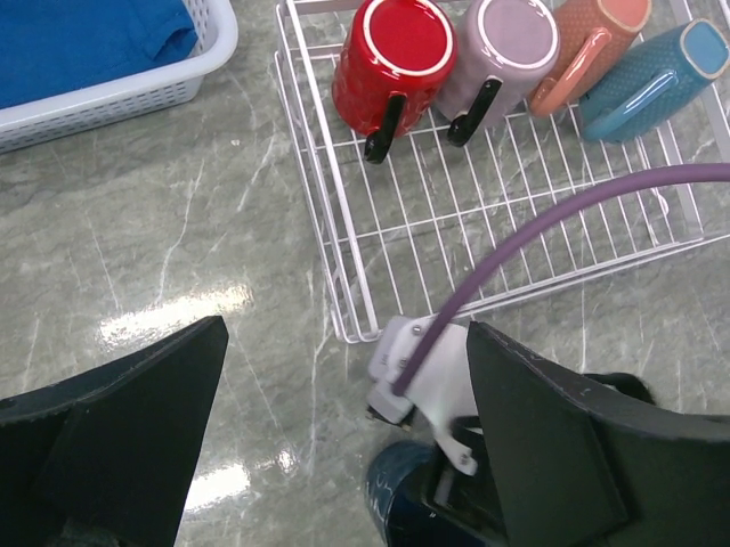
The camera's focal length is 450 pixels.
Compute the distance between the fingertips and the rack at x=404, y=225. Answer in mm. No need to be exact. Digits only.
308

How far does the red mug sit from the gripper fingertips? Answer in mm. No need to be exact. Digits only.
257

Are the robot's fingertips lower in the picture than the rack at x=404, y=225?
yes

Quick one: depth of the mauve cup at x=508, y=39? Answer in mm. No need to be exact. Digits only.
349

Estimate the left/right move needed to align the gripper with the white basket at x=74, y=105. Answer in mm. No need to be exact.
left: 188

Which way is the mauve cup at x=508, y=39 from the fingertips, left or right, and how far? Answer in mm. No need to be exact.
right: 116

